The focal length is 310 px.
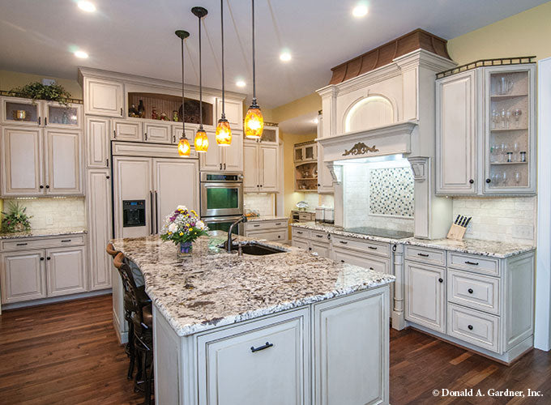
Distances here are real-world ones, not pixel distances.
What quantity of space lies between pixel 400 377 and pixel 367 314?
1032 millimetres

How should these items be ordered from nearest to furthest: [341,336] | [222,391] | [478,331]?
[222,391], [341,336], [478,331]

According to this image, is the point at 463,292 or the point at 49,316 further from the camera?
the point at 49,316

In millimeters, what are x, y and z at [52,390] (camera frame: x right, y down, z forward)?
(-1678, 1410, 2346)

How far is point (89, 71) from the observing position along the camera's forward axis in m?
4.21

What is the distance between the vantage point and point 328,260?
2.37 metres

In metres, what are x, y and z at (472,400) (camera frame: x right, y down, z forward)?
(1.38, 1.38, 2.18)

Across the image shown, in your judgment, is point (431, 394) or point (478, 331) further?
point (478, 331)

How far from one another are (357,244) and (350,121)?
1560 millimetres

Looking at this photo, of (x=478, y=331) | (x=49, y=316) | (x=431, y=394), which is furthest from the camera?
(x=49, y=316)

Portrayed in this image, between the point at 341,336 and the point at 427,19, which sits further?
the point at 427,19

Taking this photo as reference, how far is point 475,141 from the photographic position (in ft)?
9.70

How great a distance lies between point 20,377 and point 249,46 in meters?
3.83

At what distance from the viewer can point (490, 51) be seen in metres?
3.10

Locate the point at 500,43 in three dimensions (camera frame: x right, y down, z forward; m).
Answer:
(2.19, -1.55, 3.04)

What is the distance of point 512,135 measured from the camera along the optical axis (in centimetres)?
294

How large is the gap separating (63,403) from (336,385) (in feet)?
6.30

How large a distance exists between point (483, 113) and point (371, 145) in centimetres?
107

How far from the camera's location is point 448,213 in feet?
11.2

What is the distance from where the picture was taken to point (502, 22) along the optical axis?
9.85 feet

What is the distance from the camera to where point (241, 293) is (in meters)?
1.62

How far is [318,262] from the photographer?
2.31 metres

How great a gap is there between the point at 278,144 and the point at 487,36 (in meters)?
3.65
